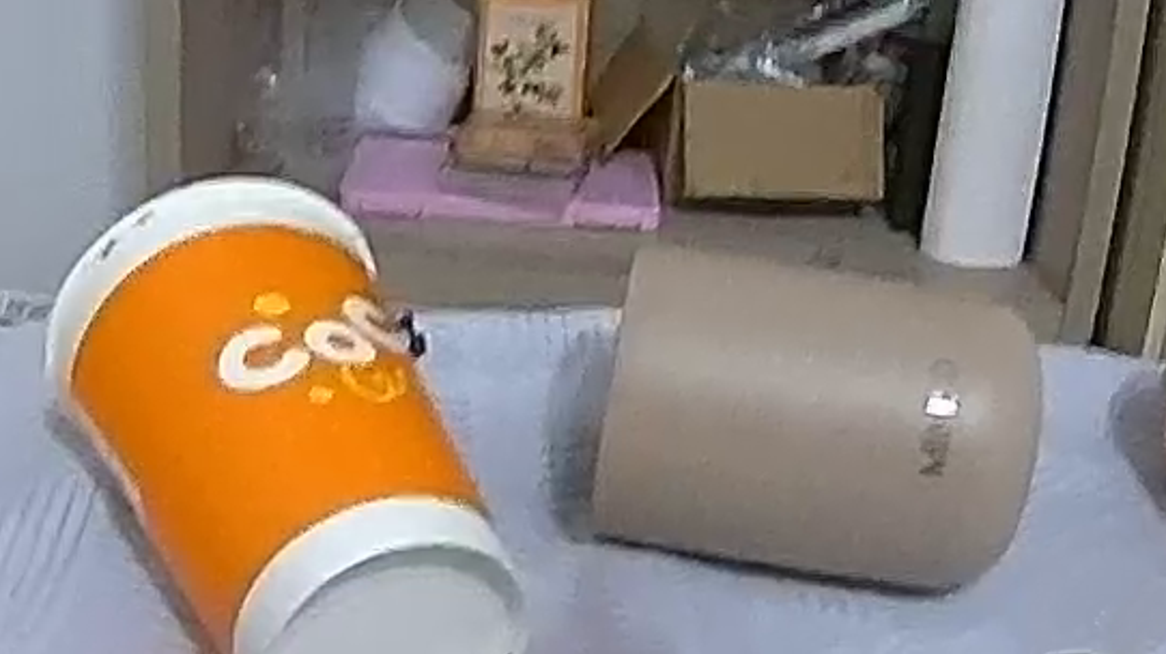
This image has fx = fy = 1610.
Input: Seen in the photo, is the tan cup seen at 814,444 positioned left or right of the orange paper cup seen at 287,465?
Output: Right
Input: With the gripper camera view in mind, would the tan cup seen at 814,444 be narrower than 20 centimeters? (yes/no)
Output: Yes
